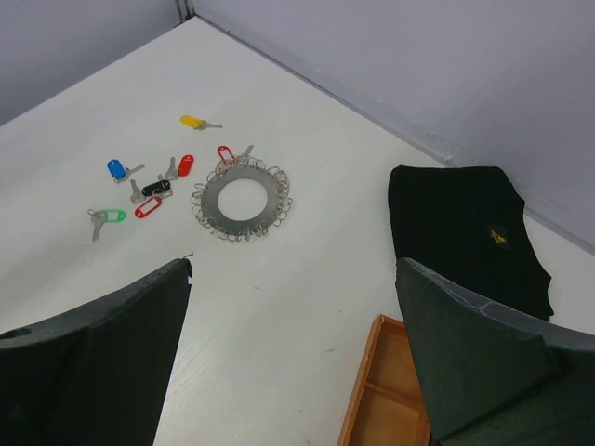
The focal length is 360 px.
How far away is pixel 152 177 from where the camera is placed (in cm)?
63.5

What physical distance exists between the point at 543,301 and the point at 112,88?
85.9 centimetres

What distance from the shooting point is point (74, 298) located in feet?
1.736

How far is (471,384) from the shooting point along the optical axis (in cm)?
8.6

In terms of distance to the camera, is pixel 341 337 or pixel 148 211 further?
pixel 148 211

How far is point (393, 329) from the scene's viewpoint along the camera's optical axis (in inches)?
19.06

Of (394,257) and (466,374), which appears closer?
(466,374)

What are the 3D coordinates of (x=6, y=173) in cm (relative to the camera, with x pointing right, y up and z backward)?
(-51.4, 9.0, -63.4)

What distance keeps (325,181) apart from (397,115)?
0.199 meters

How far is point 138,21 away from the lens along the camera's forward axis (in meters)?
0.833

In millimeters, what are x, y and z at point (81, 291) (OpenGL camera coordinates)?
(-318, -99, -530)

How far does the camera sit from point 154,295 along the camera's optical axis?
11.1cm

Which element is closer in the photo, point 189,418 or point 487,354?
point 487,354

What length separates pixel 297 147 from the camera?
0.673m

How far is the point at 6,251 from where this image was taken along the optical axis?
561 mm

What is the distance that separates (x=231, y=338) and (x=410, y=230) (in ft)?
1.011

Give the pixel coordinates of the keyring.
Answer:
(216, 200)

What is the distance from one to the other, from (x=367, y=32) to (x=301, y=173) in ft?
0.861
